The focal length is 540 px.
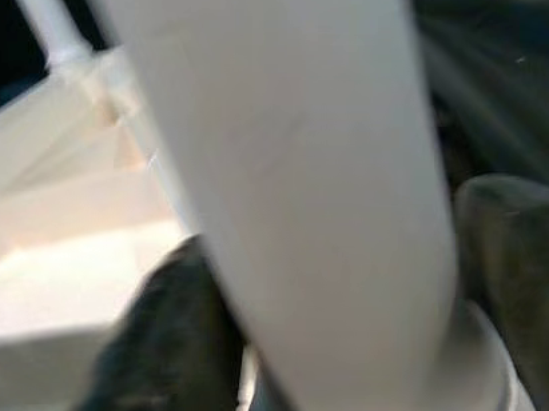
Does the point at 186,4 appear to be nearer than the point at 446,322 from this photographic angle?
Yes

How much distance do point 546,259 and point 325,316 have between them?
29 millimetres

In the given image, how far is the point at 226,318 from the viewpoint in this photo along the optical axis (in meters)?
0.07

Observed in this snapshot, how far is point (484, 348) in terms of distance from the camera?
80 mm

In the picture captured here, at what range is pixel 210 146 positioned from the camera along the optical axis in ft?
0.20

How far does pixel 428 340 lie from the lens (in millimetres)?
74

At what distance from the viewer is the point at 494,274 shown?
0.248 ft

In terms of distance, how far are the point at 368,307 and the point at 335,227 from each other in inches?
0.50

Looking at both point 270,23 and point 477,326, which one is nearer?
point 270,23

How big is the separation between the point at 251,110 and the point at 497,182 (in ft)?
0.15

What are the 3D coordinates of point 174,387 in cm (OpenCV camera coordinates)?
(-1.1, 2.0, 6.3)

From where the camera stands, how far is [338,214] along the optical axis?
63 mm

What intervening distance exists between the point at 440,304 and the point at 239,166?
0.114 feet

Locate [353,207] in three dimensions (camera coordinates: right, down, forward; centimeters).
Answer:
(0.9, 0.0, 6.2)

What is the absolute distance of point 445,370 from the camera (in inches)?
2.99

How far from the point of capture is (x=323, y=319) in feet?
0.23

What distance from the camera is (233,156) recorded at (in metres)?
0.06

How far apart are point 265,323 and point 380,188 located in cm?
2.5

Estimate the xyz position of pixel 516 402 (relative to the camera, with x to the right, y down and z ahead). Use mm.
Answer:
(37, 30, 83)
